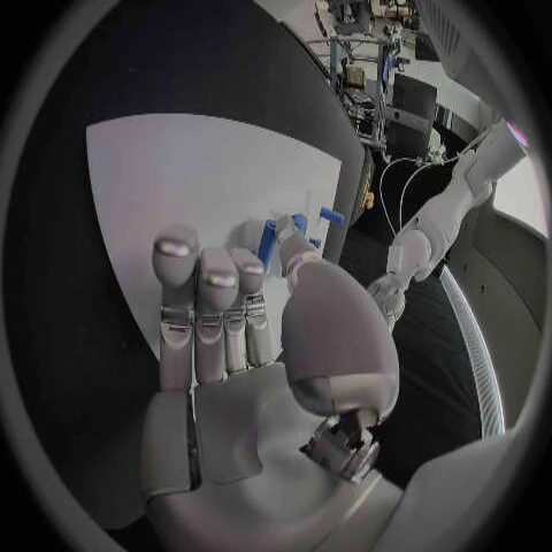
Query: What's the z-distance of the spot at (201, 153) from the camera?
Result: roughly 8.4 cm
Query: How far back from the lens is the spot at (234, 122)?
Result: roughly 9.1 cm
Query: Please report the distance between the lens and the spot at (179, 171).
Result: roughly 7.8 cm
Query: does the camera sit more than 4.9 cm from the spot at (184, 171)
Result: yes
